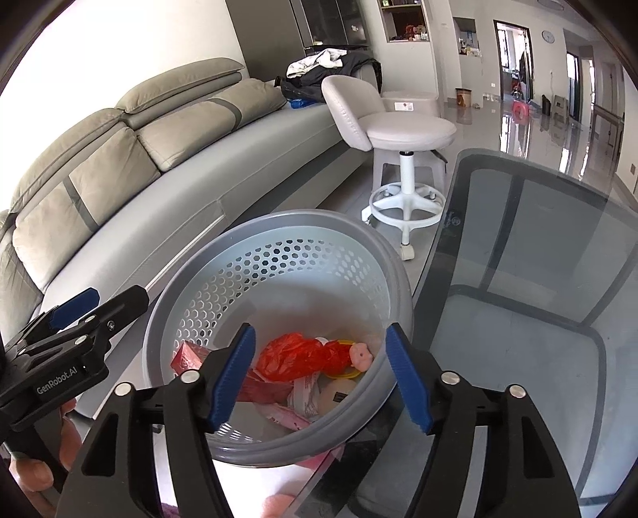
Query: distance from camera to pixel (148, 221)? Round it.
Result: 39 centimetres
Query: Which of pixel (351, 189) and pixel (142, 244) is the camera farther from?
Result: pixel (351, 189)
Query: closest to cam between pixel (497, 328) and pixel (361, 84)?
Result: pixel (497, 328)
Query: Of pixel (246, 160) and pixel (314, 185), which sits deeper in the scene?
Result: pixel (314, 185)
Query: Please compute the straight-line distance between pixel (246, 160) and pixel (148, 221). Round it.
Result: 27 centimetres
Query: How far is pixel (142, 244) away from pixel (497, 328)? Round it.
Result: 54 centimetres
Query: What's the spatial distance between pixel (361, 84) and pixel (351, 189)? Round it.
Result: 55 centimetres
